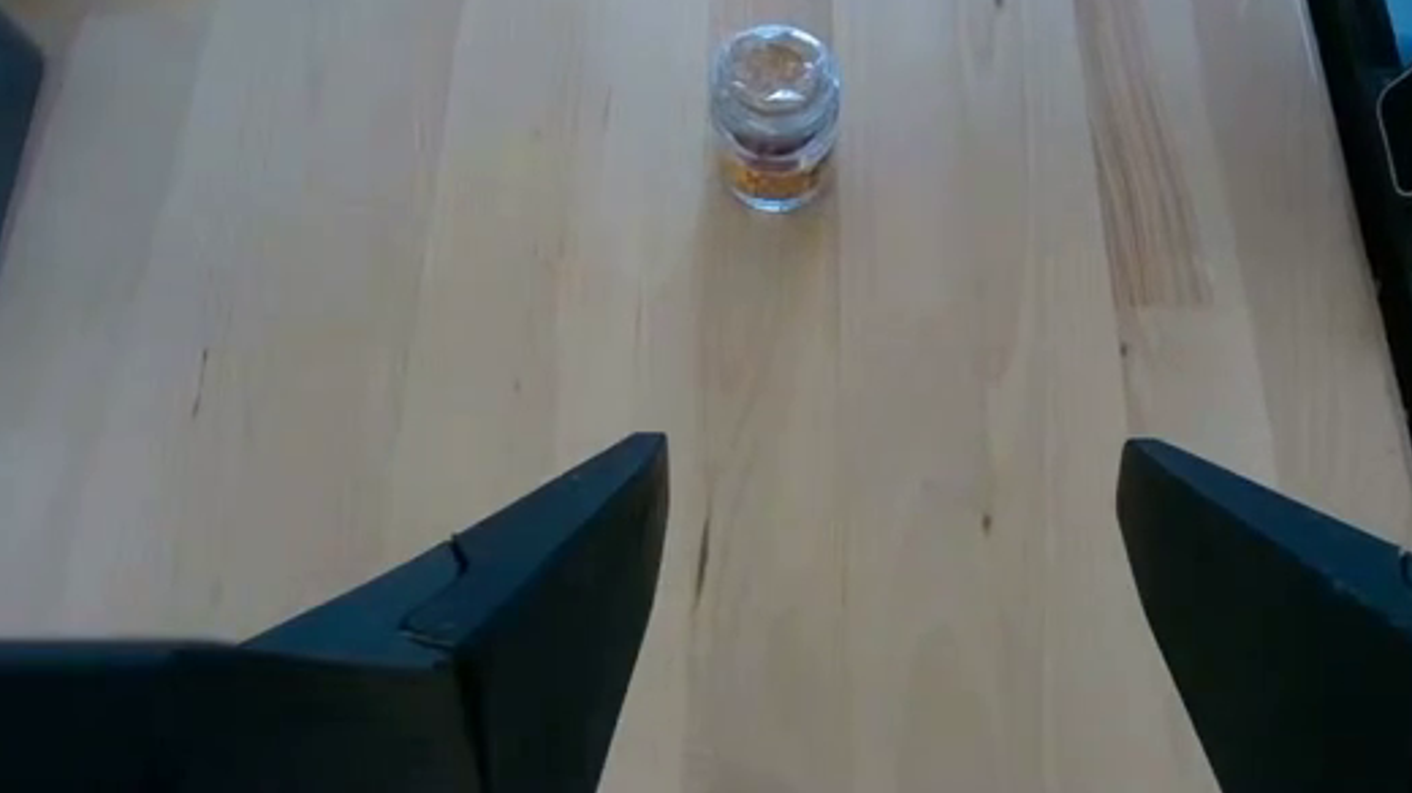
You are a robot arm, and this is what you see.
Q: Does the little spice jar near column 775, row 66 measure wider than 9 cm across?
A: no
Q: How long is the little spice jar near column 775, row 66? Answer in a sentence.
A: Measured end to end, the little spice jar near column 775, row 66 is approximately 6.2 cm.
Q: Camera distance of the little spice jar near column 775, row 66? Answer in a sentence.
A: The little spice jar near column 775, row 66 has a depth from the camera of 26.3 cm.
